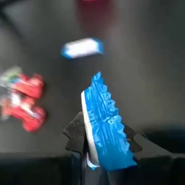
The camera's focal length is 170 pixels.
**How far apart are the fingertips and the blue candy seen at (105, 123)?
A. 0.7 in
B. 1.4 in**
B. 1.4 in

